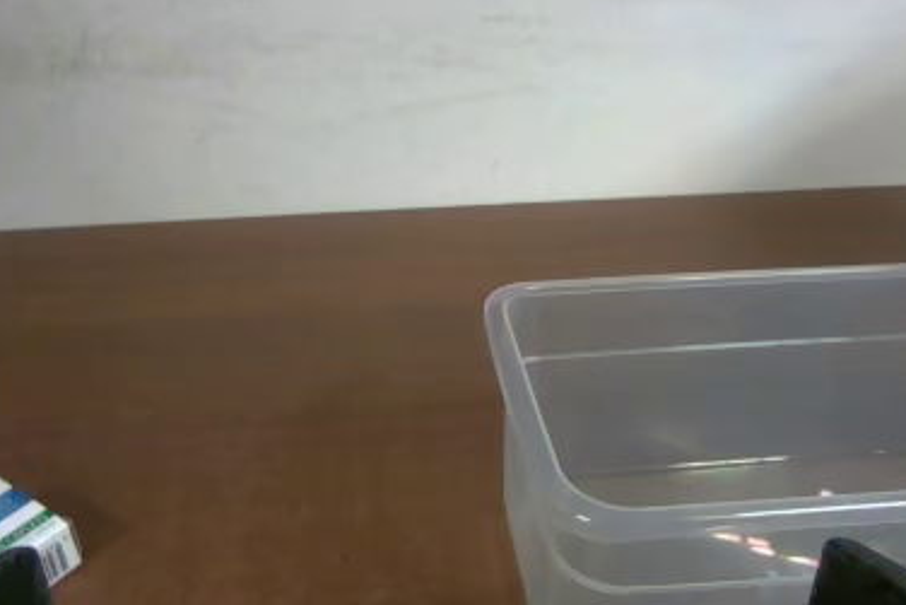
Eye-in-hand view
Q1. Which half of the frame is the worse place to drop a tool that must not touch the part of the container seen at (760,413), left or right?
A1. right

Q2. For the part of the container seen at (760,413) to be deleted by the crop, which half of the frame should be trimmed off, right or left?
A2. right

